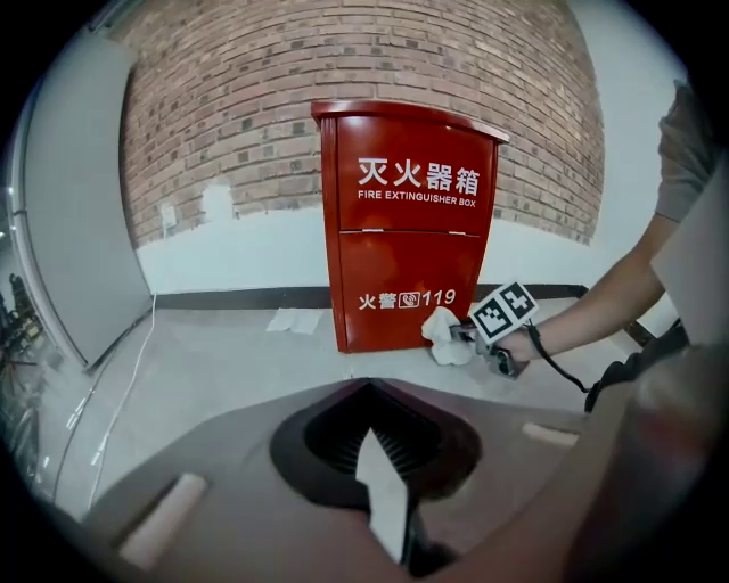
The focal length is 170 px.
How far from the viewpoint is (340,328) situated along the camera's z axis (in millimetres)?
389

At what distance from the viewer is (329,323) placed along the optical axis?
55.3cm

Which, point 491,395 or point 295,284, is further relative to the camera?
point 295,284

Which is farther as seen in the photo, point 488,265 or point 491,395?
point 488,265

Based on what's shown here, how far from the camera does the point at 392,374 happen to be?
15.39 inches

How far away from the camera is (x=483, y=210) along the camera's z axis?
0.924ft

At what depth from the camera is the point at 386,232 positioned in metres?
0.297

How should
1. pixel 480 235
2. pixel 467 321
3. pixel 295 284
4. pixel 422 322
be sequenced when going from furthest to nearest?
pixel 295 284, pixel 422 322, pixel 467 321, pixel 480 235

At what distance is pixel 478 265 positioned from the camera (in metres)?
0.341

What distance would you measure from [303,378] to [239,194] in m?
0.631

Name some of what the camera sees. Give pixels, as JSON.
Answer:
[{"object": "brick wall", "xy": [227, 115]}]

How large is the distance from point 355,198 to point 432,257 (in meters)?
0.183

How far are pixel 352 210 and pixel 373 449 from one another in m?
0.436

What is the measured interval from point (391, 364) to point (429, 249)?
28.9 centimetres

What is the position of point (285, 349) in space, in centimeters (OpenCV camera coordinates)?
(-23.6, 16.0, 46.0)

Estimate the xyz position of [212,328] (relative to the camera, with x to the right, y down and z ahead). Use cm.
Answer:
(-58.7, 13.1, 51.9)

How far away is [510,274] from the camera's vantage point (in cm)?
63.9

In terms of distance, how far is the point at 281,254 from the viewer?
21.95 inches
